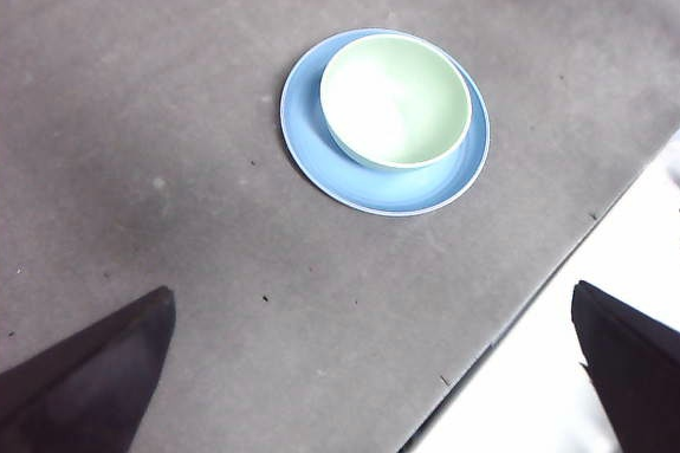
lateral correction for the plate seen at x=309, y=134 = left
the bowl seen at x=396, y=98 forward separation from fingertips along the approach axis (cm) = 42
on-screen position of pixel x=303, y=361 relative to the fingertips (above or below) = below
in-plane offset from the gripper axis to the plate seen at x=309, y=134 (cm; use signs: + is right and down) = (-6, 7)
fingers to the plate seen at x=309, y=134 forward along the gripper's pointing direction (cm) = 38
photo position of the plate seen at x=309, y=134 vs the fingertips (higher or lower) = higher
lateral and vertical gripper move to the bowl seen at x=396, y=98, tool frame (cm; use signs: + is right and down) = (2, 5)
